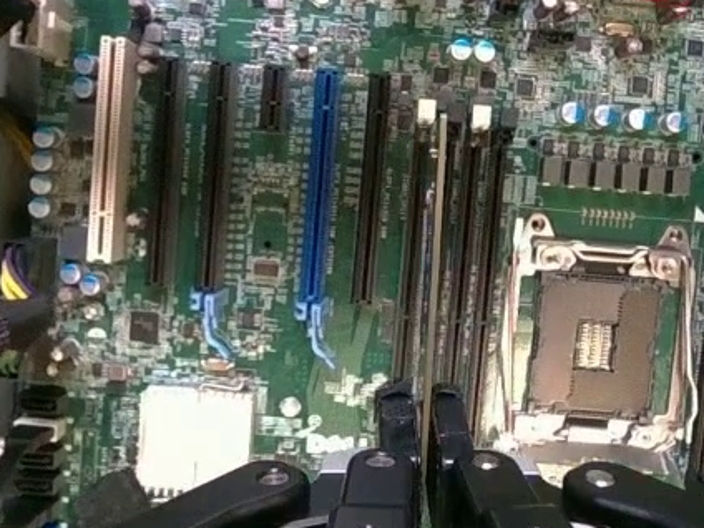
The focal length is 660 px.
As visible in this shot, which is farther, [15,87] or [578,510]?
[15,87]

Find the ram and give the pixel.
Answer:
(429, 249)

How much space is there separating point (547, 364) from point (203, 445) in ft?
0.462

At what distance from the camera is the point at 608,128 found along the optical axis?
0.837ft

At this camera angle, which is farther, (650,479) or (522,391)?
(522,391)

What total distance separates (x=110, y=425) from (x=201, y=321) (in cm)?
5.8

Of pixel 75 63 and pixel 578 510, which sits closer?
pixel 578 510

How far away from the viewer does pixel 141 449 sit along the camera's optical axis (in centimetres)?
26.2

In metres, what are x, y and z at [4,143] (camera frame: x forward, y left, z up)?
(0.249, 0.133, 0.046)

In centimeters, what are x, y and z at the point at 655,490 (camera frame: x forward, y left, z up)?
(10.1, -4.6, -3.5)

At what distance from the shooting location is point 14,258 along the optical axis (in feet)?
0.775

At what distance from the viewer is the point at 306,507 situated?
0.105 metres

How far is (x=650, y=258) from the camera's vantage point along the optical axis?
0.257 m

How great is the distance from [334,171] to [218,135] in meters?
0.047

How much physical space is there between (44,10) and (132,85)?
39 millimetres

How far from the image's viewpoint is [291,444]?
27.2cm

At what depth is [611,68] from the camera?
0.253 meters

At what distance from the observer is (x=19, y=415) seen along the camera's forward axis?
0.269m
